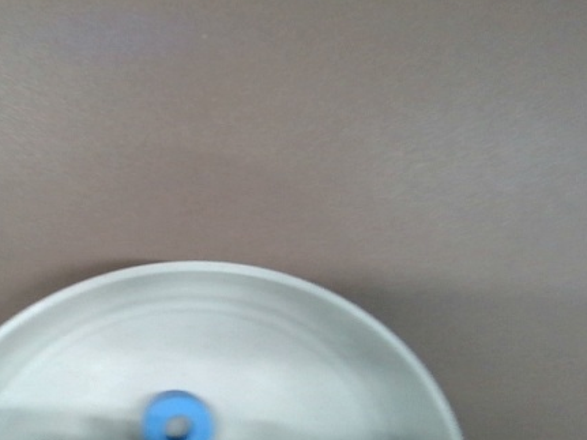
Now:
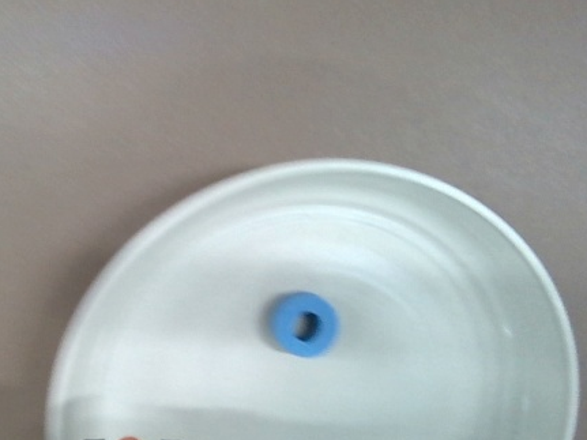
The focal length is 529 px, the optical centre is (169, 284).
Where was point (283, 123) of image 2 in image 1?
[147, 211]
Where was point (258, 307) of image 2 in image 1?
[128, 403]
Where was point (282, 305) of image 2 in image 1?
[154, 406]
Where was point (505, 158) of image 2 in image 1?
[390, 242]
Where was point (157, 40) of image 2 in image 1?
[7, 129]
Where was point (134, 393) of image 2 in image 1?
out of view
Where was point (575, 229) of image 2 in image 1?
[470, 313]
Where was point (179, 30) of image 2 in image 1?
[29, 119]
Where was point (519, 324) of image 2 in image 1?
[408, 422]
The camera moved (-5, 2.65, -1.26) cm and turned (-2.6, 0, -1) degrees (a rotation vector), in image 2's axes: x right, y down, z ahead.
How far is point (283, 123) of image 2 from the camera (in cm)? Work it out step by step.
In image 1: (147, 211)
Lens distortion: small
Corrected for the turn = (147, 211) rotated by (2.6, 0, 1) degrees = (148, 186)
Parallax in x = 148 − 283 = -135 px
Pixels from centre = 148 − 169 = -21 px
Depth = (focal length × move right − pixels from centre × move ahead) / parallax = (529 × (-5) − (-21) × (-1.26)) / (-135) = (-2645 − 26.46) / (-135) = -2671.46 / (-135) = 19.8 cm
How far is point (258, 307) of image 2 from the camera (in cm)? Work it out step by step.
In image 1: (128, 403)
Lens distortion: small
Corrected for the turn = (128, 403) rotated by (2.6, 0, 1) degrees = (127, 377)
Parallax in x = 127 − 258 = -131 px
Pixels from centre = 127 − 169 = -42 px
Depth = (focal length × move right − pixels from centre × move ahead) / parallax = (529 × (-5) − (-42) × (-1.26)) / (-131) = (-2645 − 52.92) / (-131) = -2697.92 / (-131) = 20.6 cm
